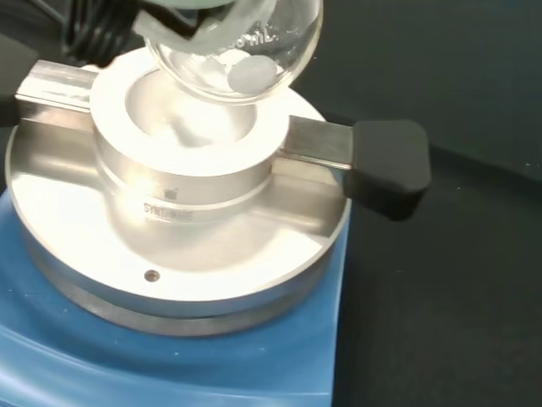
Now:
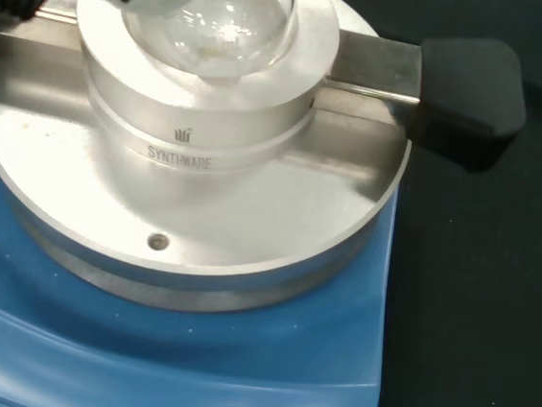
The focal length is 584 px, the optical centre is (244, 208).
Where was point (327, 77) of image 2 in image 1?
[280, 149]
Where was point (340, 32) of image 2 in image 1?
[289, 117]
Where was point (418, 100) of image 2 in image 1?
[350, 166]
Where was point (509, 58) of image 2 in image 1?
[419, 134]
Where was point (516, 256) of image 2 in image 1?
[453, 300]
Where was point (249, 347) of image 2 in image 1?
[225, 366]
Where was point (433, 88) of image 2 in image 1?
[360, 157]
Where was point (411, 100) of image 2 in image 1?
[344, 166]
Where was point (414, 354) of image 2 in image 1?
[368, 383]
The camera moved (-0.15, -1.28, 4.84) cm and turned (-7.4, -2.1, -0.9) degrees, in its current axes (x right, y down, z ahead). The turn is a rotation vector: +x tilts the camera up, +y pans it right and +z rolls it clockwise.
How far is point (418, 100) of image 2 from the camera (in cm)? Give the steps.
In image 1: (350, 166)
Lens distortion: small
Without the rotation = (350, 166) rotated by (7.4, 2.1, 0.9) degrees = (376, 90)
Shift in x = 376 - 418 = -42 px
Pixels from centre = 376 - 244 = 132 px
Depth = (focal length * move right - pixels from centre * move ahead) / shift = (584 * (-0.15) - 132 * 4.84) / (-42) = (-87.6 - 638.88) / (-42) = -726.48 / (-42) = 17.3 cm
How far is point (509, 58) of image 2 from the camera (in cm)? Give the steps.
In image 1: (419, 134)
Lens distortion: small
Without the rotation = (419, 134) rotated by (7.4, 2.1, 0.9) degrees = (449, 57)
Shift in x = 449 - 509 = -60 px
Pixels from centre = 449 - 244 = 205 px
Depth = (focal length * move right - pixels from centre * move ahead) / shift = (584 * (-0.15) - 205 * 4.84) / (-60) = (-87.6 - 992.2) / (-60) = -1079.8 / (-60) = 18.0 cm
